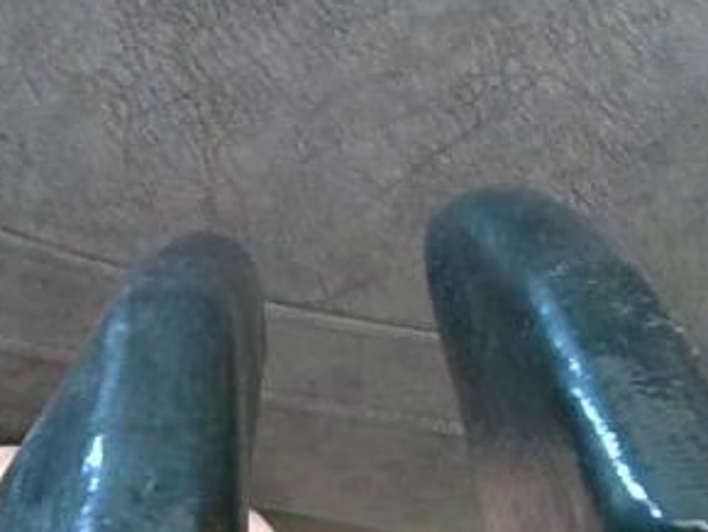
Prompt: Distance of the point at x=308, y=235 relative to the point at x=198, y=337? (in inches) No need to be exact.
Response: 8 inches.

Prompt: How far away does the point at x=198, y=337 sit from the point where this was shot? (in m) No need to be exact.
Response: 0.07 metres.

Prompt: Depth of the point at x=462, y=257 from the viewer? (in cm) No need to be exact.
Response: 9 centimetres.

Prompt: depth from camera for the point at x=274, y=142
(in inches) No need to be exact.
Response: 10 inches.

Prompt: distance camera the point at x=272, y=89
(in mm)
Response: 267 millimetres.

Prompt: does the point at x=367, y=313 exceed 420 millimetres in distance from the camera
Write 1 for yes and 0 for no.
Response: 0

